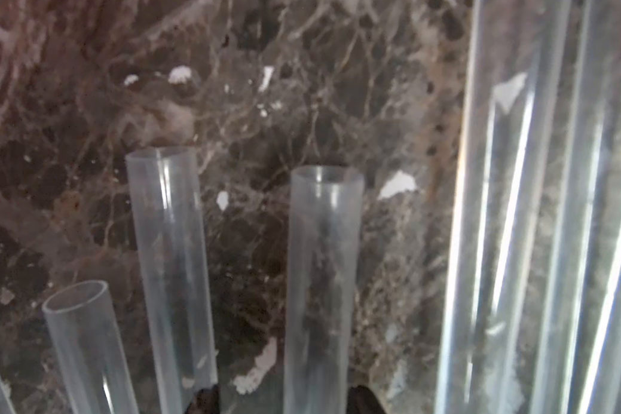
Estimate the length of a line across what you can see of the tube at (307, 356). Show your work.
Actual size ≈ 1.6 cm
Edges: (285, 355), (348, 358)
Size in pixels = √((348 − 285)² + (358 − 355)²) = 63 px
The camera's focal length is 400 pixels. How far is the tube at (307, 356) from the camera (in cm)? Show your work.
Depth = focal length × actual size ÷ size in pixels = 400 × 1.6 ÷ 63 = 10.2 cm
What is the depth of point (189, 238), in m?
0.10
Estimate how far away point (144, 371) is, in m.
0.11
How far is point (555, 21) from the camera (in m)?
0.08
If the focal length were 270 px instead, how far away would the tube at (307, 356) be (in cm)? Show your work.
Depth = focal length × actual size ÷ size in pixels = 270 × 1.6 ÷ 63 = 6.9 cm
